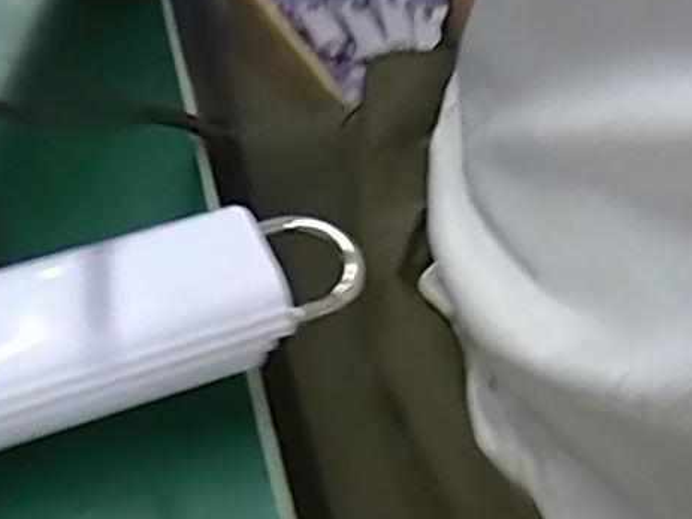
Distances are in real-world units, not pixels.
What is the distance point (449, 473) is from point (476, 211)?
4.58 inches

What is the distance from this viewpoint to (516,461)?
0.37 metres

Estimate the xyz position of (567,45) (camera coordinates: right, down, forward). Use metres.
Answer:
(0.075, -0.073, 0.324)

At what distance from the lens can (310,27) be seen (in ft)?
4.65

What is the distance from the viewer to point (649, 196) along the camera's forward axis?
1.004 ft

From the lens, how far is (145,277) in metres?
0.20

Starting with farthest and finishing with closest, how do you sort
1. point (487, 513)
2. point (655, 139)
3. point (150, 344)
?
point (487, 513)
point (655, 139)
point (150, 344)

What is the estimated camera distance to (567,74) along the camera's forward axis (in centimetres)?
33.0

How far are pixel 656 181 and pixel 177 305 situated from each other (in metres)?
0.18

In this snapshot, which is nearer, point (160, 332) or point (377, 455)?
point (160, 332)

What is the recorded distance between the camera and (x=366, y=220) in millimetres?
443

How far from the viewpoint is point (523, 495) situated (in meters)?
0.37

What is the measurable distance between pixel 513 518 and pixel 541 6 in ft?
0.65

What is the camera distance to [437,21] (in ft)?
4.75

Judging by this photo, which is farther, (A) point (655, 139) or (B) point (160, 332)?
(A) point (655, 139)

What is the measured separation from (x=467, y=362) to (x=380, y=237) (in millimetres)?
77

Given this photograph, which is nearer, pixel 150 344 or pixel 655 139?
pixel 150 344

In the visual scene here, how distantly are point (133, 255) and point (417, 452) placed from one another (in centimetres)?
20.9

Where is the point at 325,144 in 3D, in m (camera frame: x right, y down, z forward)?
(-0.014, -0.069, 0.548)

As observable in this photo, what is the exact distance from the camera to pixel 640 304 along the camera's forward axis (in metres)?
0.31

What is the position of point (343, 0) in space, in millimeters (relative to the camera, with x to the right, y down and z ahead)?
(-10, -409, 1453)

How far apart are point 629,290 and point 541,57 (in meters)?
0.09

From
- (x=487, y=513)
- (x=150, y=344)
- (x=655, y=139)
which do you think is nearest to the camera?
(x=150, y=344)
